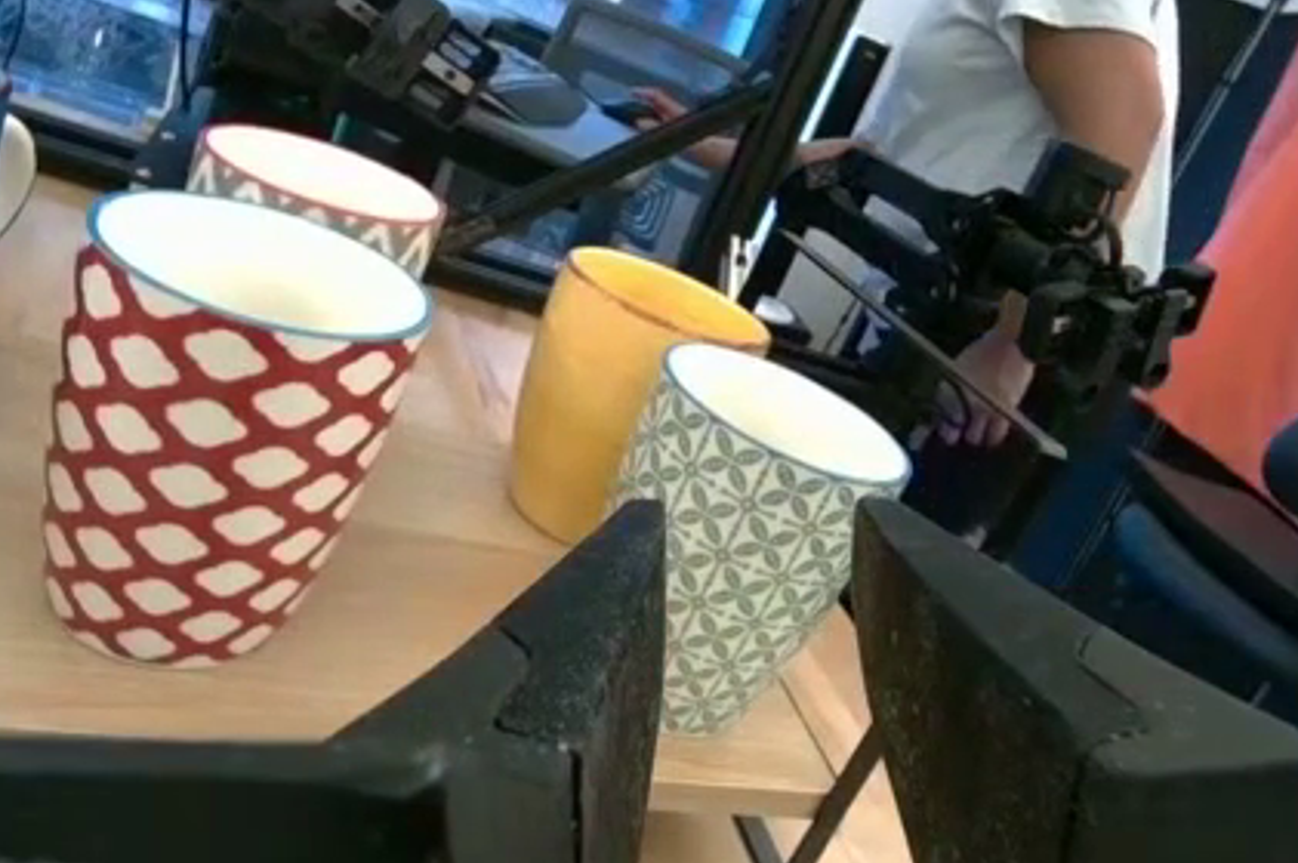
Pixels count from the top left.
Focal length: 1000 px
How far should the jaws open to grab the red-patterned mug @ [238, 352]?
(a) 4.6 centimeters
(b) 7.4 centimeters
b
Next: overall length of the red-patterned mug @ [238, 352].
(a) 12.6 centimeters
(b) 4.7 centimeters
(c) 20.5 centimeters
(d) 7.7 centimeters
a
